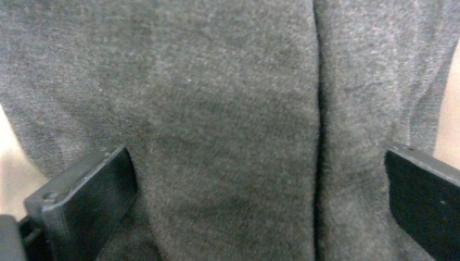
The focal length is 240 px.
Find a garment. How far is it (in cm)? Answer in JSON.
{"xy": [253, 95], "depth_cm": 8.5}
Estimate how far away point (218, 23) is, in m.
0.089
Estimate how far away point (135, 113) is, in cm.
8.9
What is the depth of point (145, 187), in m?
0.090
